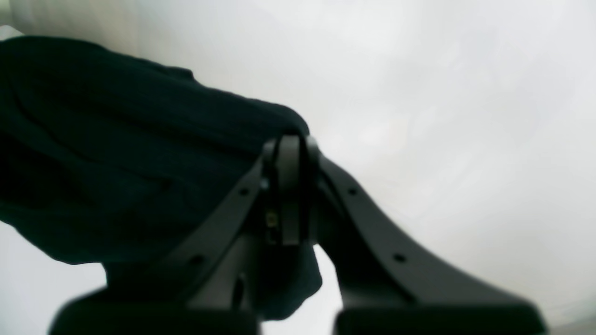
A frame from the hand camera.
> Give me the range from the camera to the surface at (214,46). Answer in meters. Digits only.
0.591
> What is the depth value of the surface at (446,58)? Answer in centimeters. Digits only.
46.2
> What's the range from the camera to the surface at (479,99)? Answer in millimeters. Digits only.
493
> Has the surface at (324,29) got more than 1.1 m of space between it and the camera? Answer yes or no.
No
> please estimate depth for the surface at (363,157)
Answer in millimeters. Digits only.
681
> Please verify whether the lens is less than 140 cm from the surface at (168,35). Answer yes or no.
Yes
